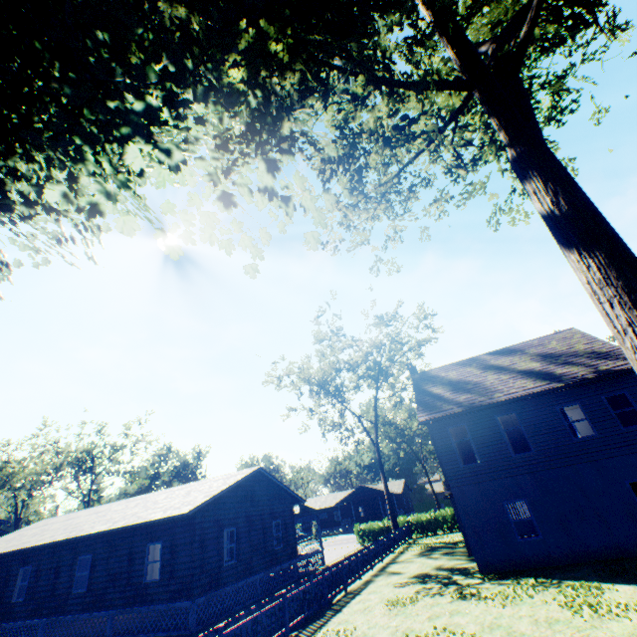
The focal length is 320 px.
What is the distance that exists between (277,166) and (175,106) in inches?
108

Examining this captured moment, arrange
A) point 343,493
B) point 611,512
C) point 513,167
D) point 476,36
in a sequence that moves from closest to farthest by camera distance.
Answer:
point 513,167 < point 476,36 < point 611,512 < point 343,493

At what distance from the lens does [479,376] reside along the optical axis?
20109 millimetres

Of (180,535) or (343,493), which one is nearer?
(180,535)

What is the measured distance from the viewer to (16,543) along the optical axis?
1952cm

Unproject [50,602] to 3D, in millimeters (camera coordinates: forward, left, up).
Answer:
(17156, 14449, -15307)

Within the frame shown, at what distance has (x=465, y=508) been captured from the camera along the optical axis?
15.7 m

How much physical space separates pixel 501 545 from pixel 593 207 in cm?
1696

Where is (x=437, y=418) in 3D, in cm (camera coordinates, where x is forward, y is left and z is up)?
(1745, -652, -548)

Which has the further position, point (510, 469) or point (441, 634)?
point (510, 469)

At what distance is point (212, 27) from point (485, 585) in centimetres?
2022

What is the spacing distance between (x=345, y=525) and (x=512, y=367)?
49786 mm

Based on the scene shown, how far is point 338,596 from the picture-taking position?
1513cm

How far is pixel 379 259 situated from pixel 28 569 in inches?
1374

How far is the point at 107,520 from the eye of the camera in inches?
722

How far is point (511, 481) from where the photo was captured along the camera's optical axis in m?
15.4

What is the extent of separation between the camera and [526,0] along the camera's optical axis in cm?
736

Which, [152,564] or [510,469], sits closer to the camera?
[510,469]

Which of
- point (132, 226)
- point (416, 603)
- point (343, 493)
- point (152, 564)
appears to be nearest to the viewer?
point (132, 226)

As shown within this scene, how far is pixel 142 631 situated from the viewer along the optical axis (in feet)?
50.8

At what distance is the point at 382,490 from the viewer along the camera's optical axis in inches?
2110

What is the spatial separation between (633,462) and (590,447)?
4.85ft

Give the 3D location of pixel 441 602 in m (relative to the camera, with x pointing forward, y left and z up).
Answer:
(11.70, -4.51, -10.43)
